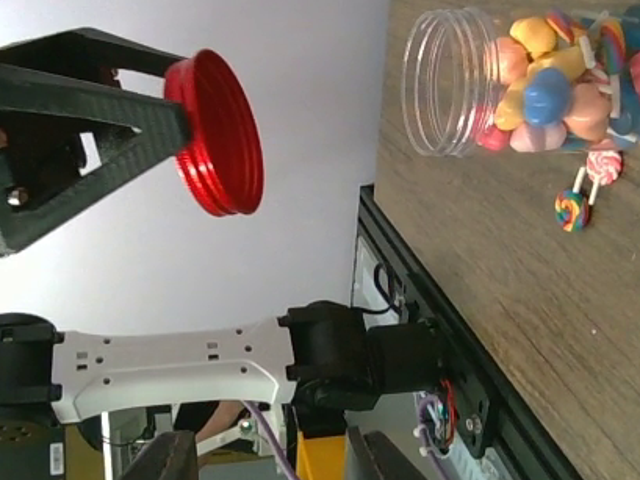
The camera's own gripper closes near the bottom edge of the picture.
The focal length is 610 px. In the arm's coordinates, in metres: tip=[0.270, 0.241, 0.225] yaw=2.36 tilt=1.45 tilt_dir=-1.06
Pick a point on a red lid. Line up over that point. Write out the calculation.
Red lid: at (219, 164)
Where the gripper would land: right of the image
Gap right in the image ≈ -0.135 m
Gap up in the image ≈ 0.042 m
Image right, in the arm's axes = (cos(yaw), sin(yaw)) = (cos(2.36), sin(2.36)) = (-0.710, 0.704)
Image up, in the arm's axes = (-sin(yaw), cos(yaw)) = (-0.704, -0.710)
Move = gap right × image right + gap up × image up = -0.135 × (-0.710, 0.704) + 0.042 × (-0.704, -0.710) = (0.066, -0.125) m
Target = tip + move = (0.270, 0.241) + (0.066, -0.125) = (0.336, 0.116) m
Distance to move = √(0.066² + (-0.125)²) = 0.141 m
Lined up before the move (within 0.02 m)? 0.141 ≥ 0.02, so no
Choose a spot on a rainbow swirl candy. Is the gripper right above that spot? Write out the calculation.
Rainbow swirl candy: at (570, 204)
Where the gripper would land: right of the image
Gap right in the image ≈ -0.244 m
Gap up in the image ≈ 0.016 m
Image right, in the arm's axes = (cos(yaw), sin(yaw)) = (cos(2.36), sin(2.36)) = (-0.710, 0.704)
Image up, in the arm's axes = (-sin(yaw), cos(yaw)) = (-0.704, -0.710)
Move = gap right × image right + gap up × image up = -0.244 × (-0.710, 0.704) + 0.016 × (-0.704, -0.710) = (0.162, -0.183) m
Target = tip + move = (0.270, 0.241) + (0.162, -0.183) = (0.432, 0.058) m
Distance to move = √(0.162² + (-0.183)²) = 0.244 m
Lined up (within 0.02 m)? 0.244 ≥ 0.02, so no
